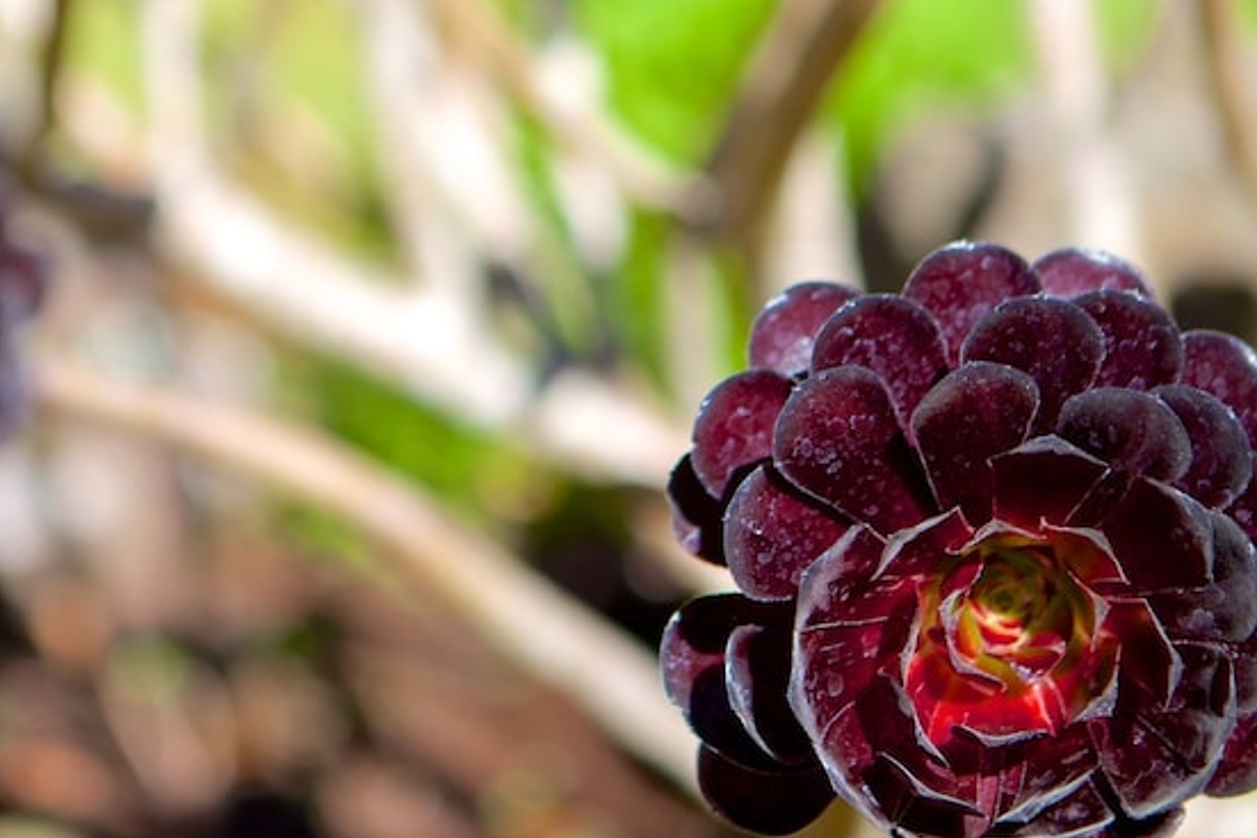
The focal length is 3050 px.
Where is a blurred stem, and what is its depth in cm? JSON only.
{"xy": [411, 551], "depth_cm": 87.8}
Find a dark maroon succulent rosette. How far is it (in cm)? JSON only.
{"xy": [1002, 576], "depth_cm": 55.5}
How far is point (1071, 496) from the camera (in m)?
0.529
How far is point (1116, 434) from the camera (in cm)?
52.2
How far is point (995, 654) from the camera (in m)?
0.548
